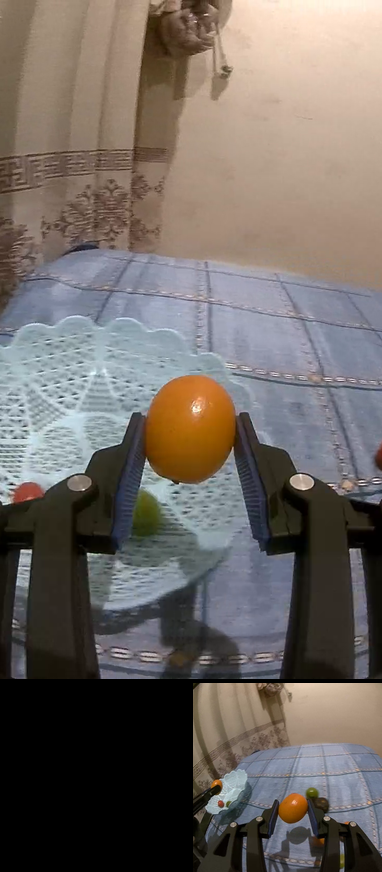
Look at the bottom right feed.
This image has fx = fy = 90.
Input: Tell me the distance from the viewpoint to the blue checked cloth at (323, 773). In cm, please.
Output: approximately 29.2 centimeters
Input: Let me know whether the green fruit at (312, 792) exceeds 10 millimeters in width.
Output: yes
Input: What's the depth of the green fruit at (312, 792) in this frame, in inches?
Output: approximately 8.3 inches
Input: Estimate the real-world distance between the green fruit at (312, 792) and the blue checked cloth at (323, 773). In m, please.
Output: approximately 0.111 meters
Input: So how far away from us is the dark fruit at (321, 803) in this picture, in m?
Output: approximately 0.187 meters
